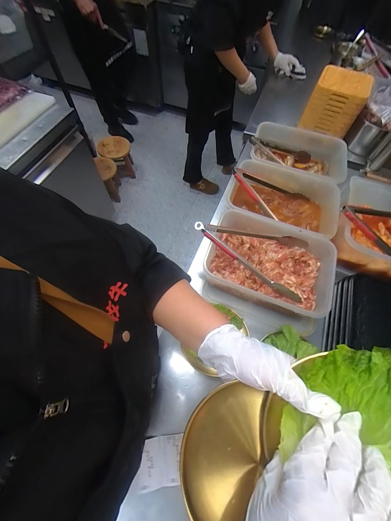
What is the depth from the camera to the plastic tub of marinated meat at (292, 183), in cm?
68.8
